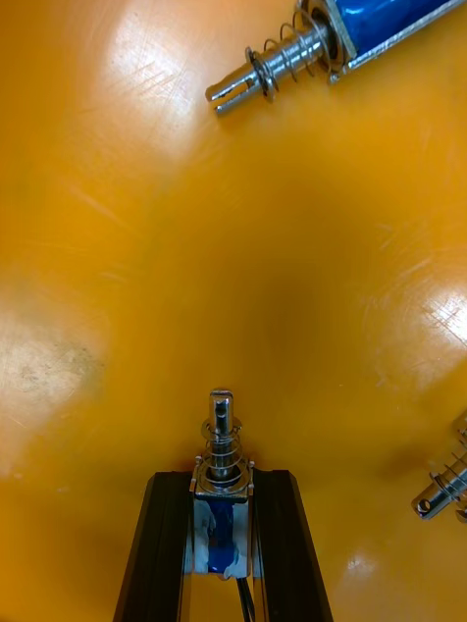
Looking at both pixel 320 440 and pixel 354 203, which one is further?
pixel 320 440

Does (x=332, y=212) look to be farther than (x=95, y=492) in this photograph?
No

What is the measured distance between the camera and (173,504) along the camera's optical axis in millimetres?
89

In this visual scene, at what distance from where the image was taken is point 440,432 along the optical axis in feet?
0.344

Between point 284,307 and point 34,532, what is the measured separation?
99 mm

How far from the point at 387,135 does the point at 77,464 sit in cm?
11.1

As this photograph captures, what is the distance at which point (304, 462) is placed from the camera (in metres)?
0.107

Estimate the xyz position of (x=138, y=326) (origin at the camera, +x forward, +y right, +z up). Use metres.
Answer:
(0.091, -0.022, -0.004)

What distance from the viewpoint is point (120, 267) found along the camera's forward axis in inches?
3.37

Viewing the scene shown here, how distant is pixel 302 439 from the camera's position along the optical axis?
104mm

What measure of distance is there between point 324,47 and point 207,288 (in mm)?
51

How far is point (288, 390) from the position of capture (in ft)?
0.323

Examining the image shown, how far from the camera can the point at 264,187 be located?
0.081 meters

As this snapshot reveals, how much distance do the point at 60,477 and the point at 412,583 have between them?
11.4cm

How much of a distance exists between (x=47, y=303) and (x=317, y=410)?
7.1 cm

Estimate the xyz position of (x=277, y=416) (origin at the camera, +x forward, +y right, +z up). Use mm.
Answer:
(101, 11, -27)

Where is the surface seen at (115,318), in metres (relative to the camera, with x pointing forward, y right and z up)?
(0.090, -0.028, -0.002)

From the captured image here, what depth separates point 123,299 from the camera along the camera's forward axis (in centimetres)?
8.8

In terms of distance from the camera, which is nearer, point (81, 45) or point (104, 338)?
point (81, 45)

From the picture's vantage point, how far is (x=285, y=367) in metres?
0.096

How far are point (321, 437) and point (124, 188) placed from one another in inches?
3.11
